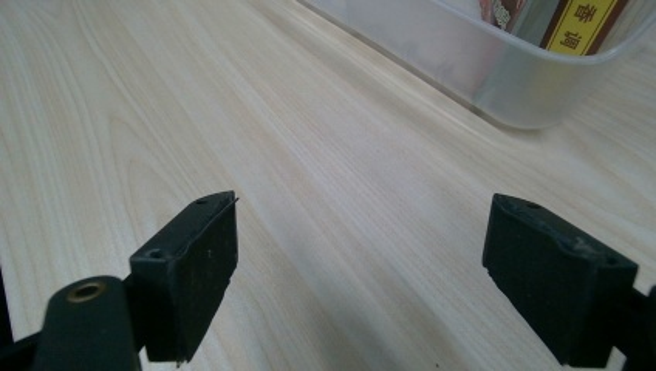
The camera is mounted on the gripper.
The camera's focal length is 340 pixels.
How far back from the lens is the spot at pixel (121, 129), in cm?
19.3
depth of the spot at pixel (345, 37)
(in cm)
22.2
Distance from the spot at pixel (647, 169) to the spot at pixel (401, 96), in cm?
12.0
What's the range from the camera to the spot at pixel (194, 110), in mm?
197
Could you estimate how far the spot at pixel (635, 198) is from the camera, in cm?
14.8
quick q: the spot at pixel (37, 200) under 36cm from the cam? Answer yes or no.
yes
